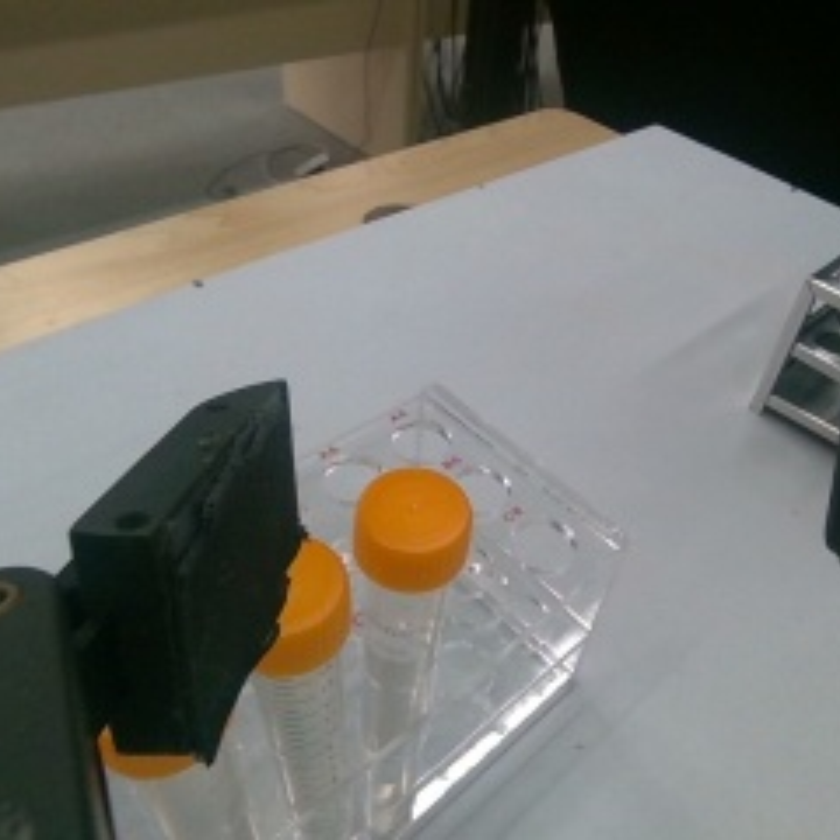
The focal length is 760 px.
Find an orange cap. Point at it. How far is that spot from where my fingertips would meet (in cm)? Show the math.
Where the fingertips would meet: at (554, 433), depth ≈ 11.2 cm
Orange cap: at (411, 526), depth ≈ 13.2 cm
Forward = object depth - fingertip depth = 13.2 - 11.2 = 2.0 cm
Right of the fingertips ≈ -2.3 cm
Down from the fingertips ≈ 1.6 cm
Total distance = √(forward² + right² + down²) = √(2.0² + (-2.3)² + 1.6²) = 3.4 cm
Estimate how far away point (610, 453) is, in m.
0.325
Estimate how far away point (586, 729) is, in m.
0.235
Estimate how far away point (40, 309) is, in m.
0.388
